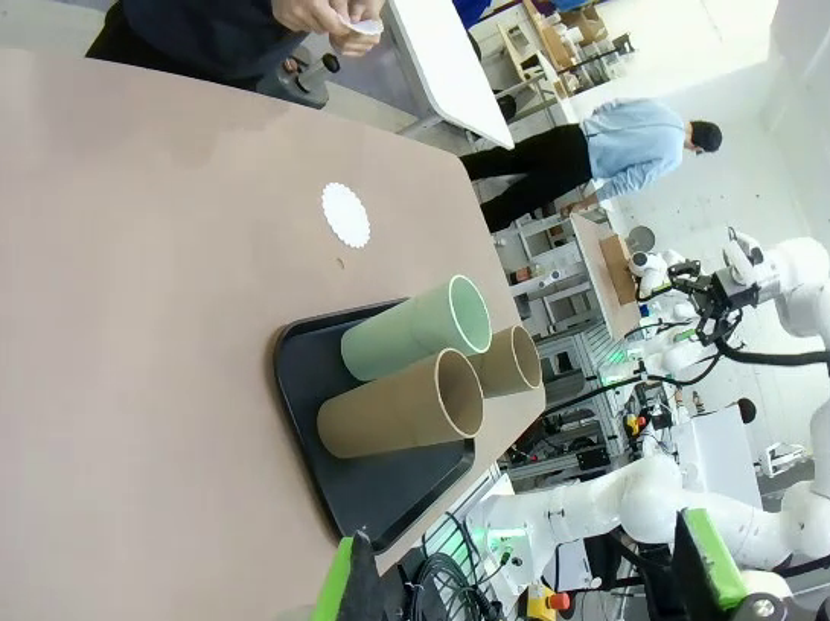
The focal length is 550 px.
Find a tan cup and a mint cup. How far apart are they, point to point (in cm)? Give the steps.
Tan cup: pixel (428, 404), depth: about 48.6 cm
Mint cup: pixel (445, 318), depth: about 55.6 cm
Difference in the image plane: about 8.3 cm
Depth difference = 55.6 - 48.6 = 7.0 cm
Distance = sqrt(difference in the image plane^2 + depth difference^2) = sqrt(8.3^2 + 7.0^2) = 10.9 cm
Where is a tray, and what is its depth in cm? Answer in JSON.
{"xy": [381, 493], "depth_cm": 62.1}
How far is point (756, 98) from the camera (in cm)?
414.3
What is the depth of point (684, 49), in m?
4.364
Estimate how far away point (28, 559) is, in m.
0.257
